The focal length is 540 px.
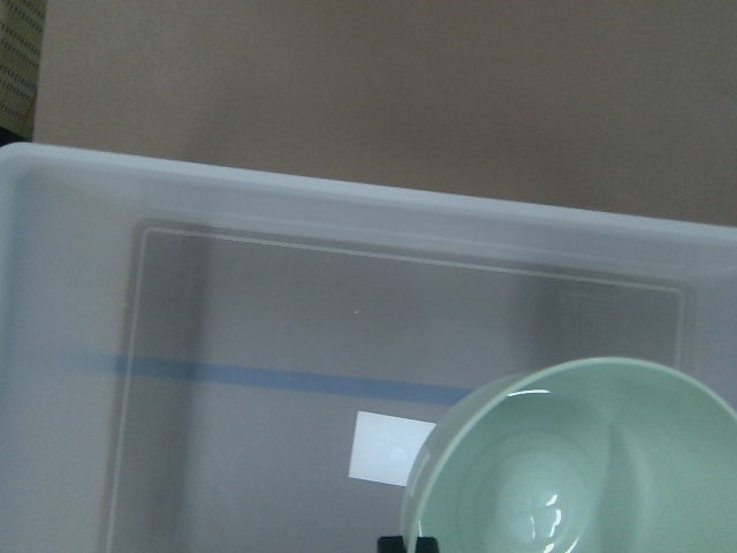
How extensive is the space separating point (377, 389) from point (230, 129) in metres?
0.148

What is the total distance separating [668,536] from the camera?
0.205 metres

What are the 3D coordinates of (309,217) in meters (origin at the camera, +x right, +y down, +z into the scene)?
(-0.029, -0.030, 0.259)

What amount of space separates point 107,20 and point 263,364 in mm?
191

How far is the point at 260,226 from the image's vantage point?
0.261 meters

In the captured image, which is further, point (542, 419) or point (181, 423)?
point (181, 423)

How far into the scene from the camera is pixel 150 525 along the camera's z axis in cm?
26.2

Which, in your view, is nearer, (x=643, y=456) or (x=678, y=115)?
(x=643, y=456)

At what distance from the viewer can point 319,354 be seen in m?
0.262

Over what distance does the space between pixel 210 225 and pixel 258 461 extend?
0.388 ft

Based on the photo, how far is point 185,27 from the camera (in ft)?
0.882

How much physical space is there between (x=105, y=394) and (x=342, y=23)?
0.217 m

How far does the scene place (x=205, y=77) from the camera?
0.879 feet

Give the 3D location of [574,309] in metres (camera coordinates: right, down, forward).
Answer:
(0.101, 0.015, 0.263)

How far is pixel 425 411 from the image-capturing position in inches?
10.31

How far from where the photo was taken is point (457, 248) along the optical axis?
261 mm

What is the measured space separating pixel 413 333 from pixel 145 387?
0.135 metres

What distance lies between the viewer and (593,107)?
0.265 metres

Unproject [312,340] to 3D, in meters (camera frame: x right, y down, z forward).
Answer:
(-0.028, 0.030, 0.262)

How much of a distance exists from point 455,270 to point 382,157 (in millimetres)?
66

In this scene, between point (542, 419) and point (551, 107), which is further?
point (551, 107)
